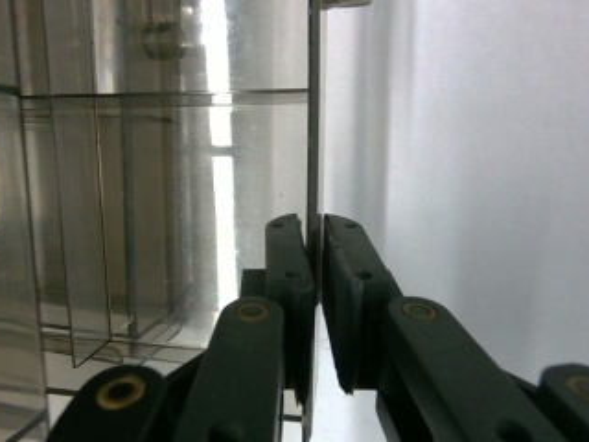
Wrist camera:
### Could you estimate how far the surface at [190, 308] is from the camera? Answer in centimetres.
16.2 centimetres.

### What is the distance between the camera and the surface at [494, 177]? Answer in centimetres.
13.3 centimetres.

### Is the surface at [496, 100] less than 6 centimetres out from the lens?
No.

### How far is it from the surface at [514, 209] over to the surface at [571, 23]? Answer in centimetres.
5.8 centimetres.

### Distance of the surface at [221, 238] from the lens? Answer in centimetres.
15.3 centimetres.

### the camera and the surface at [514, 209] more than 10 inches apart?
No.

